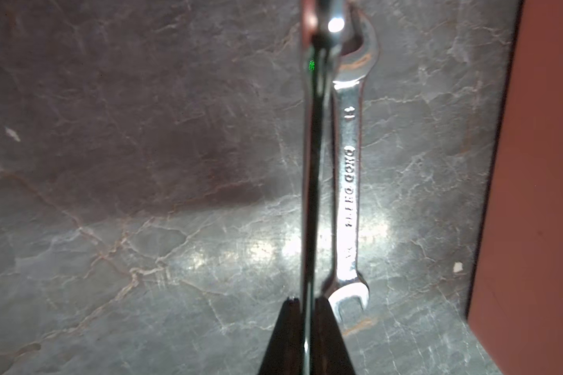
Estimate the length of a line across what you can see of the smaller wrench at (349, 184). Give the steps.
True size ≈ 14.0 cm
Edge pixels: (345, 299), (357, 9)
Size in pixels = √((357 - 345)² + (299 - 9)²) = 290 px
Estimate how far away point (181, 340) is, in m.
0.139
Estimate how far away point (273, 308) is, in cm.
14.6
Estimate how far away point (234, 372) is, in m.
0.151
